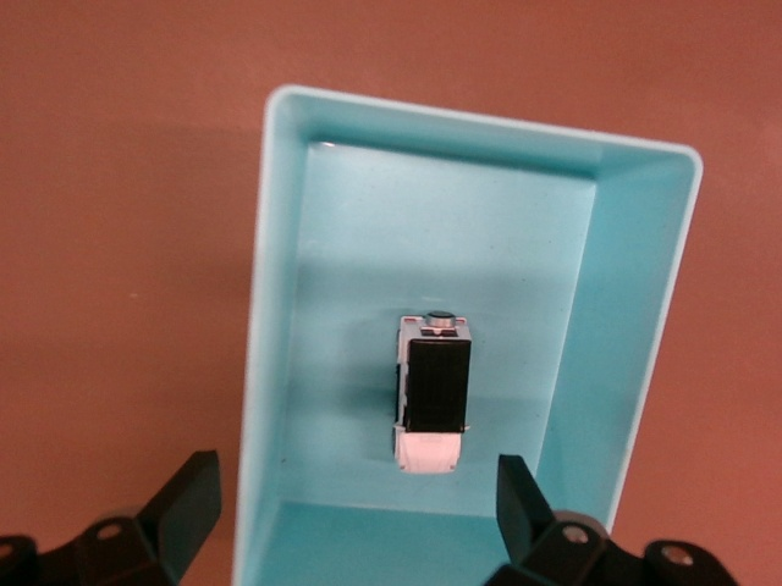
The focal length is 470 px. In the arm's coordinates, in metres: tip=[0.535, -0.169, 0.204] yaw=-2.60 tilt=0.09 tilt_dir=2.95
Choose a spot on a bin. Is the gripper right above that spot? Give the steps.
Bin: pixel (260, 305)
Going straight down, the gripper lands at: (359, 328)
Gap right in the image ≈ -0.056 m
Gap up in the image ≈ 0.035 m
Image right, in the arm's axes = (cos(yaw), sin(yaw)) = (cos(-2.60), sin(-2.60)) = (-0.857, -0.516)
Image up, in the arm's axes = (-sin(yaw), cos(yaw)) = (0.516, -0.857)
Move = gap right × image right + gap up × image up = -0.056 × (-0.857, -0.516) + 0.035 × (0.516, -0.857) = (0.066, -0.001) m
Target = tip + move = (0.535, -0.169) + (0.066, -0.001) = (0.601, -0.170) m
Length of the move = √(0.066² + (-0.001)²) = 0.066 m
Lined up (within 0.02 m)? 0.066 ≥ 0.02, so no
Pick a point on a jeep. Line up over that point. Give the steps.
Jeep: pixel (433, 392)
Going straight down, the gripper lands at: (359, 328)
Gap right in the image ≈ 0.048 m
Gap up in the image ≈ -0.034 m
Image right, in the arm's axes = (cos(yaw), sin(yaw)) = (cos(-2.60), sin(-2.60)) = (-0.857, -0.516)
Image up, in the arm's axes = (-sin(yaw), cos(yaw)) = (0.516, -0.857)
Move = gap right × image right + gap up × image up = 0.048 × (-0.857, -0.516) + (-0.034) × (0.516, -0.857) = (-0.059, 0.004) m
Target = tip + move = (0.535, -0.169) + (-0.059, 0.004) = (0.476, -0.165) m
Length of the move = √((-0.059)² + 0.004²) = 0.059 m
Lined up already (within 0.02 m)? 0.059 ≥ 0.02, so no
